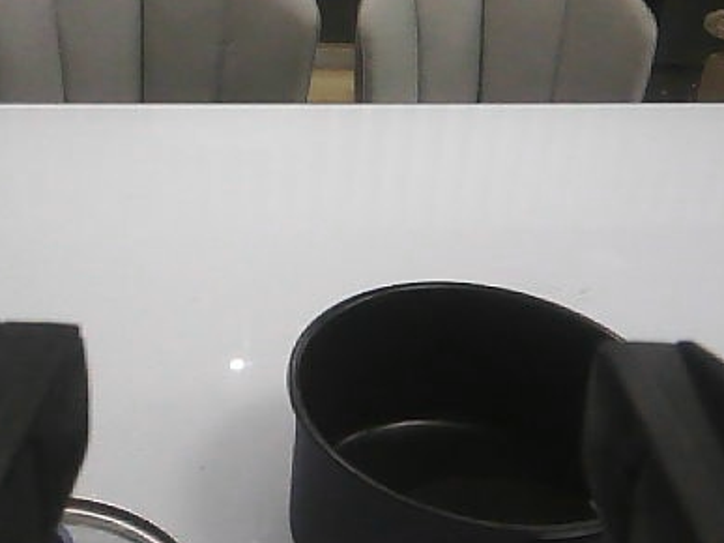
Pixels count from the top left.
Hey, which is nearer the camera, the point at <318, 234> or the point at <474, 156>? The point at <318, 234>
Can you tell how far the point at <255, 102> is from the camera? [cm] 133.0 cm
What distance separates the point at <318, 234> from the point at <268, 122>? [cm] 23.4 cm
